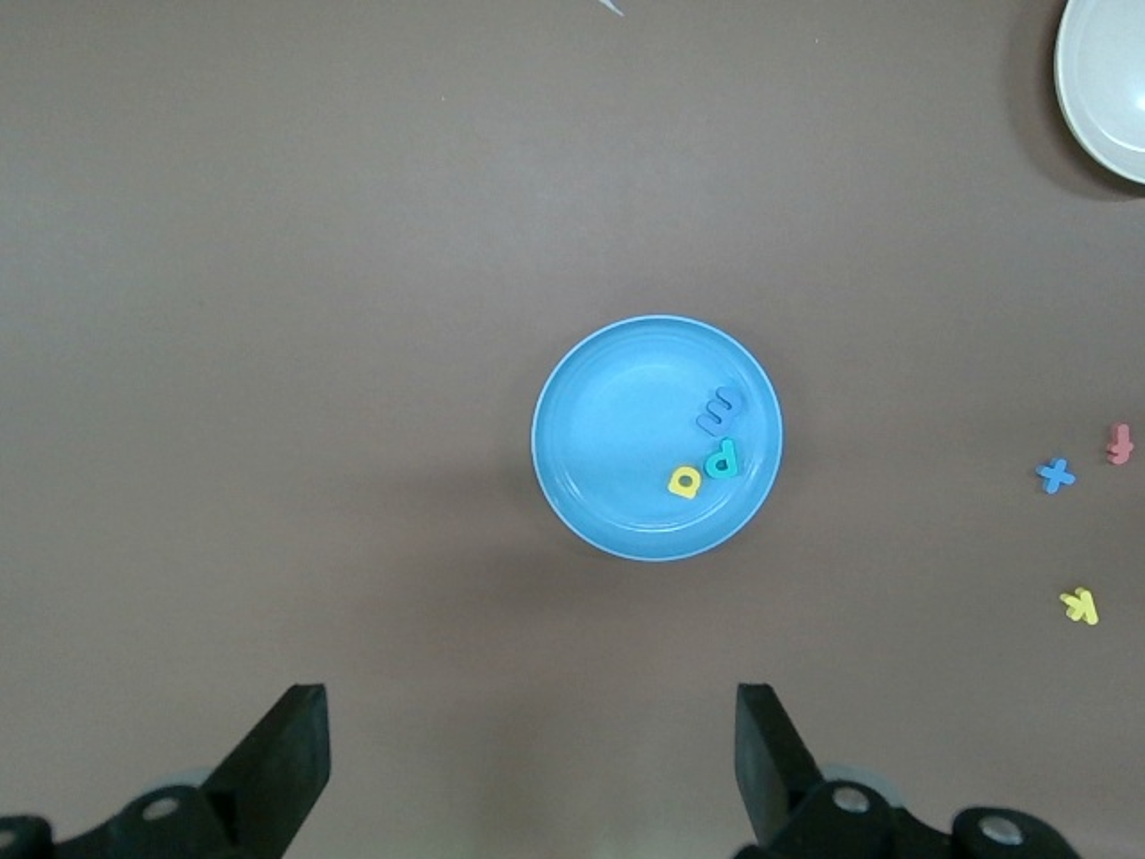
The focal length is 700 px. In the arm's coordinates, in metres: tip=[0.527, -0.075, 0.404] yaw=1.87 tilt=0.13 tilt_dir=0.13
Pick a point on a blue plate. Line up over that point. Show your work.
Blue plate: at (627, 401)
Spot straight below the gripper: (575, 409)
Error right in the image ≈ 0.041 m
Error up in the image ≈ 0.005 m
Image right, in the arm's axes = (cos(yaw), sin(yaw)) = (cos(1.87), sin(1.87)) = (-0.295, 0.956)
Image up, in the arm's axes = (-sin(yaw), cos(yaw)) = (-0.956, -0.295)
Move = error right × image right + error up × image up = 0.041 × (-0.295, 0.956) + 0.005 × (-0.956, -0.295) = (-0.017, 0.038) m
Goal = tip + move = (0.527, -0.075) + (-0.017, 0.038) = (0.510, -0.037) m
Length of the move = √((-0.017)² + 0.038²) = 0.042 m
Lined up already (within 0.02 m)? 0.042 ≥ 0.02, so no
